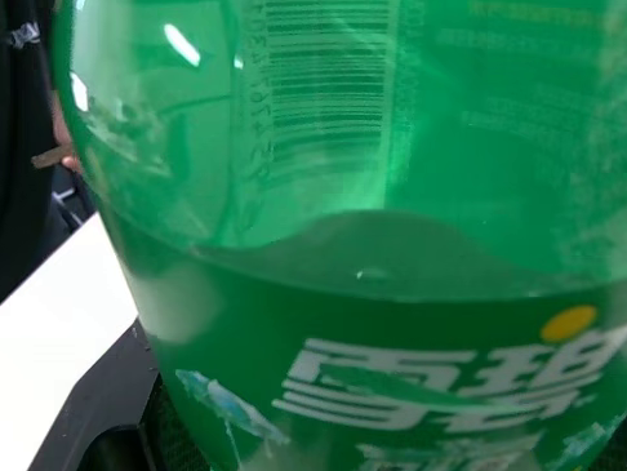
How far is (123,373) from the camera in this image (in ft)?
0.22

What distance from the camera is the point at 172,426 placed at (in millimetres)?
65

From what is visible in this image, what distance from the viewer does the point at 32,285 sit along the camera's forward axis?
0.978 feet

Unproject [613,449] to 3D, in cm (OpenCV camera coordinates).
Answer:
(4.0, 2.8, 6.6)

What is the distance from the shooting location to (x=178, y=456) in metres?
0.07

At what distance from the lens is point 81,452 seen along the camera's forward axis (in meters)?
0.06

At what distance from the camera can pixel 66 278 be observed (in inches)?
11.98

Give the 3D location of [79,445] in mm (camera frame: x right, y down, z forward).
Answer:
(-27, 24, 59)

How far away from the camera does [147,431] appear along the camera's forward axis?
0.200 feet

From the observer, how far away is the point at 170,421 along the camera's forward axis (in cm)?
6.5
